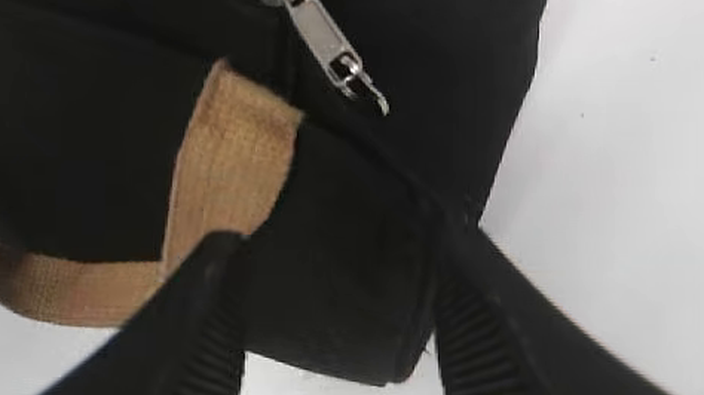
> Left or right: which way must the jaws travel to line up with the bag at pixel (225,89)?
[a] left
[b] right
[a]
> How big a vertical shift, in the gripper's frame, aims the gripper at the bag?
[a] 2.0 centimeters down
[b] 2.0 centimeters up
[b]
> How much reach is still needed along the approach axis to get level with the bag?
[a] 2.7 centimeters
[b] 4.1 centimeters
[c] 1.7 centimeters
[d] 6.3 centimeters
[b]
